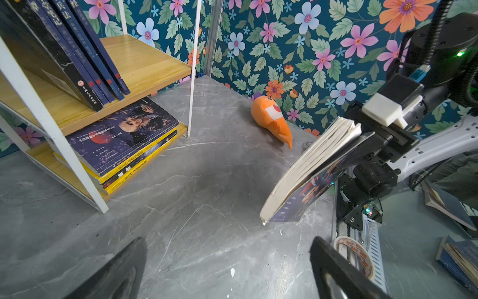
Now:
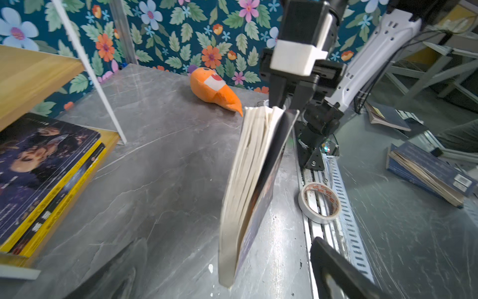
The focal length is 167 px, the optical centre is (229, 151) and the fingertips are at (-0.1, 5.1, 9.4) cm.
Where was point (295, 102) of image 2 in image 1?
[360, 147]
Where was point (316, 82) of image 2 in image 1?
[388, 140]
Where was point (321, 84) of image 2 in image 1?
[391, 145]
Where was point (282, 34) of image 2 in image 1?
[381, 90]
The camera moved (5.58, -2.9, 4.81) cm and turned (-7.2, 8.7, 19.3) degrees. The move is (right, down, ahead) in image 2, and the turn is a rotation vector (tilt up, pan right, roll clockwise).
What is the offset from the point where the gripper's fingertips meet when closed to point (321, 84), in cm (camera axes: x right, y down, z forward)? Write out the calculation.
Match in image 1: (391, 145)
Lens distortion: small
Corrected for the turn = (391, 145) rotated by (7.2, -8.7, -19.3) degrees = (339, 81)
Disparity in x = 339 − 321 = 18 px
Pixels from centre = 339 − 229 = 110 px
Depth = (focal length × move right − pixels from centre × move ahead) ÷ disparity = (167 × 5.58 − 110 × 4.81) ÷ 18 = (931.86 − 529.1) ÷ 18 = 402.76 ÷ 18 = 22.4 cm
Right of the camera ≈ 12.5 cm
Down from the camera ≈ -8.4 cm
From the fingertips = (right, down, depth) − fingertips = (12.5, -8.4, 22.4) − (-0.1, 5.1, 9.4) = (12.6, -13.5, 13.0) cm
If I closed now, would that point be between the fingertips? no
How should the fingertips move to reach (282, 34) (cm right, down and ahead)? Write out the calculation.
Match in image 1: (381, 90)
Lens distortion: small
Corrected for the turn = (381, 90) rotated by (7.2, -8.7, -19.3) degrees = (319, 31)
Disparity in x = 319 − 282 = 37 px
Pixels from centre = 319 − 229 = 90 px
Depth = (focal length × move right − pixels from centre × move ahead) ÷ disparity = (167 × 5.58 − 90 × 4.81) ÷ 37 = (931.86 − 432.9) ÷ 37 = 498.96 ÷ 37 = 13.5 cm
Right of the camera ≈ 4.4 cm
Down from the camera ≈ -8.9 cm
From the fingertips = (right, down, depth) − fingertips = (4.4, -8.9, 13.5) − (-0.1, 5.1, 9.4) = (4.5, -14.0, 4.1) cm
If I closed now, would that point be between the fingertips? no
